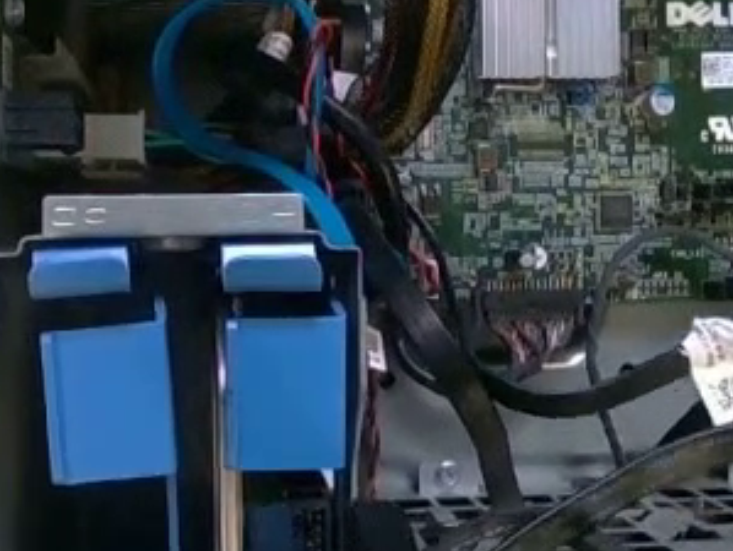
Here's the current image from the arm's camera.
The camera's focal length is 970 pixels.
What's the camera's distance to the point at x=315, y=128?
It's about 21.2 cm away.

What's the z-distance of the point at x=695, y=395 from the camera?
Roughly 33.2 cm from the viewpoint.

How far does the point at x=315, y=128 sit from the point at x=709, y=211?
Looks like 16.6 cm.

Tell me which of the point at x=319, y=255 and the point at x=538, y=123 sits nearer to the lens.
The closer one is the point at x=319, y=255.

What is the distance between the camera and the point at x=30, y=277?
Approximately 15.1 cm.

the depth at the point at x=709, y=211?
The point at x=709, y=211 sits about 32.6 cm away.

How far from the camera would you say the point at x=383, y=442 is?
Somewhere near 32.1 cm.

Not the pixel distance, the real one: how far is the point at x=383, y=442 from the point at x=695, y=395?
10.3 cm

